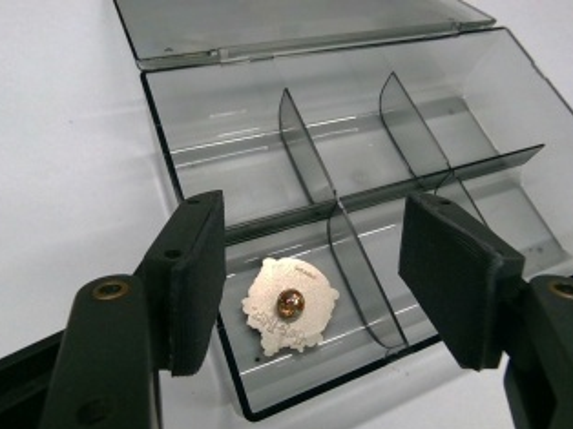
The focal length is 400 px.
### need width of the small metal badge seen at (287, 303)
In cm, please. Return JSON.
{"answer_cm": 3.2}

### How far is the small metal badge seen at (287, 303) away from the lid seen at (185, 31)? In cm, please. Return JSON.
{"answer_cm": 12.7}

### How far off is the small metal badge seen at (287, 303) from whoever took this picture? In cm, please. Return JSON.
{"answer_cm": 15.3}

